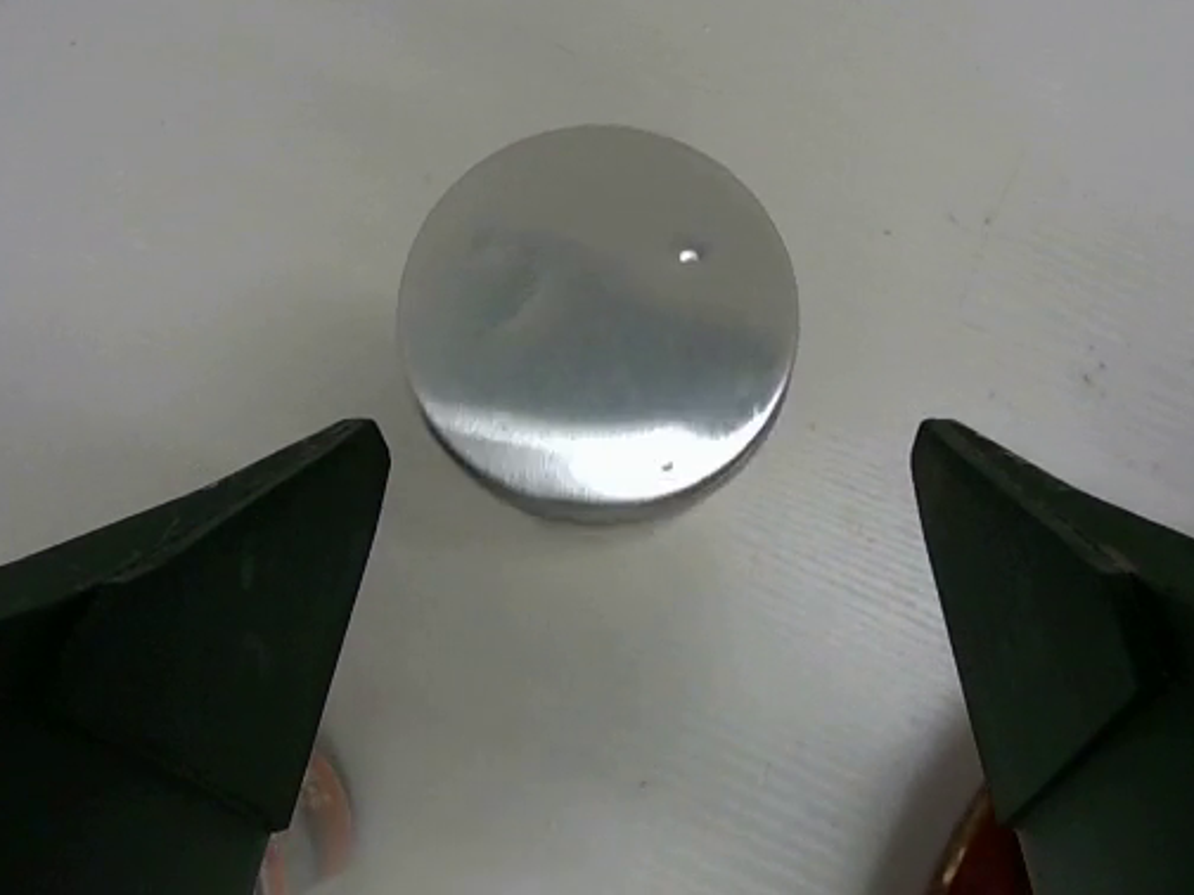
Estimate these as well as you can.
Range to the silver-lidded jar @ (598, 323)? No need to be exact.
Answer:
Close to 0.13 m.
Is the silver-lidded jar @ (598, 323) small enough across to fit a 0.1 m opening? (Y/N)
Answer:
Y
